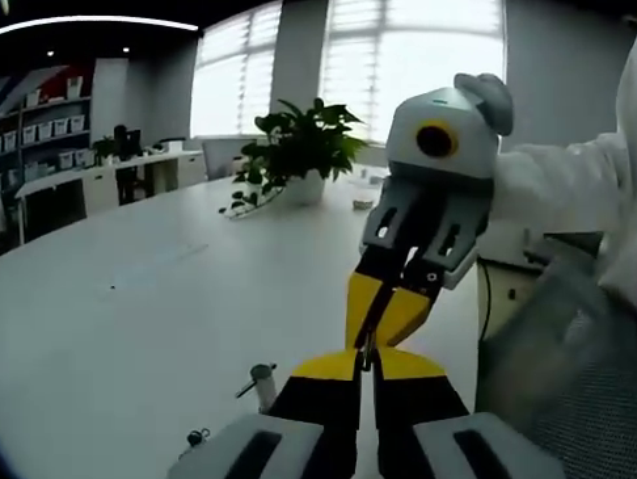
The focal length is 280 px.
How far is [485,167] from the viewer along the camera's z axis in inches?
5.65

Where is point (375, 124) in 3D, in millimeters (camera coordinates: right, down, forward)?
(512, -1086, 2415)

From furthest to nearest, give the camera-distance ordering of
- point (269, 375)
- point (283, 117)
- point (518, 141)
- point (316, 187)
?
point (518, 141) → point (316, 187) → point (283, 117) → point (269, 375)

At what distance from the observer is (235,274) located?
498 mm

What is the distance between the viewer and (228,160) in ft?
5.680

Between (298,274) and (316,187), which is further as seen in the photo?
(316,187)

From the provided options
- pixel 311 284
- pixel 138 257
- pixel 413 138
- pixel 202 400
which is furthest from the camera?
pixel 138 257

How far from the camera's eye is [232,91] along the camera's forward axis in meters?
3.233

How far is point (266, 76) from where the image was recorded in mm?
2902

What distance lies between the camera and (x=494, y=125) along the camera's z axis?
0.456 ft

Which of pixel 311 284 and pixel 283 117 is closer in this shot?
pixel 311 284

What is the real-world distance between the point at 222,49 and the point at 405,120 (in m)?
4.252

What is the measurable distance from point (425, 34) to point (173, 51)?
4.319 metres

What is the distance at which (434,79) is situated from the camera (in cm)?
200.9

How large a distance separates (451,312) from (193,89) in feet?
15.147

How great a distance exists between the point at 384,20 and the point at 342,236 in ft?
8.322

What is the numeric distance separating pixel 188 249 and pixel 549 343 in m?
0.664

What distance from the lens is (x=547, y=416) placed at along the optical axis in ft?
0.521

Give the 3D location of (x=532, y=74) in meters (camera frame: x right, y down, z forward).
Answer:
(1.718, -1.390, 1.480)

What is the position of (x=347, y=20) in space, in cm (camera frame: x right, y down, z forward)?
(20.2, -222.9, 218.7)

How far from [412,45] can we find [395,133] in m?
2.610

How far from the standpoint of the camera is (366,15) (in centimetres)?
207.8

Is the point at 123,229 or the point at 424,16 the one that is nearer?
the point at 123,229
